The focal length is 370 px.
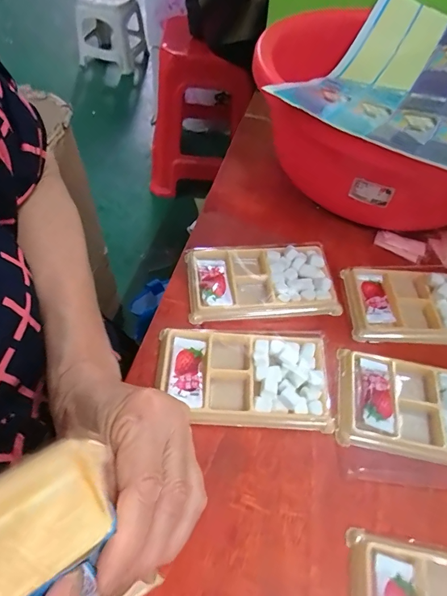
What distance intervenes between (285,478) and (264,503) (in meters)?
0.021

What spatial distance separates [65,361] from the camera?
8.97 inches

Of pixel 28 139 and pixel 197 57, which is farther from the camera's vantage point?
pixel 197 57

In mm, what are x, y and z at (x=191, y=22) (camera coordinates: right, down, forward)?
(-95, -811, 1122)

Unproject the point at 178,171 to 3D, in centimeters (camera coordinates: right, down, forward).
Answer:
(-15.9, -44.4, 132.8)

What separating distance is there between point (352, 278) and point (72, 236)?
249 millimetres

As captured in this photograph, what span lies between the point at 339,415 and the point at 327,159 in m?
0.211

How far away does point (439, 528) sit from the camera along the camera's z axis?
0.803 feet

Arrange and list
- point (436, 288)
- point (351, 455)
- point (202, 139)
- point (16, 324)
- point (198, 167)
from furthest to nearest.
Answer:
1. point (202, 139)
2. point (198, 167)
3. point (436, 288)
4. point (351, 455)
5. point (16, 324)

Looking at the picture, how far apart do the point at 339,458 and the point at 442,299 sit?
173 millimetres

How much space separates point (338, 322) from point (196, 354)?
0.134 metres

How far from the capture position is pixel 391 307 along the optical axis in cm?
32.9

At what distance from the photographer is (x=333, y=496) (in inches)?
9.91

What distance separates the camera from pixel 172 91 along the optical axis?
3.973 ft

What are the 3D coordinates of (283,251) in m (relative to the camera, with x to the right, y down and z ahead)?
(0.059, -0.045, 0.364)

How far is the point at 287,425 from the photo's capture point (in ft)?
0.909

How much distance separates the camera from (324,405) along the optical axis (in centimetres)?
27.7

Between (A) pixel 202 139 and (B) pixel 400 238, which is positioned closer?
(B) pixel 400 238

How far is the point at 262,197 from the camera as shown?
0.423 metres

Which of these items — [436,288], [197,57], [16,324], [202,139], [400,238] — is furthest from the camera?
[202,139]

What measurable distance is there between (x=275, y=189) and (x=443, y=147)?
18.5 centimetres

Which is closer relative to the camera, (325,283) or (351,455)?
(351,455)

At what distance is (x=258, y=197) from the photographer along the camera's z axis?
0.420 meters
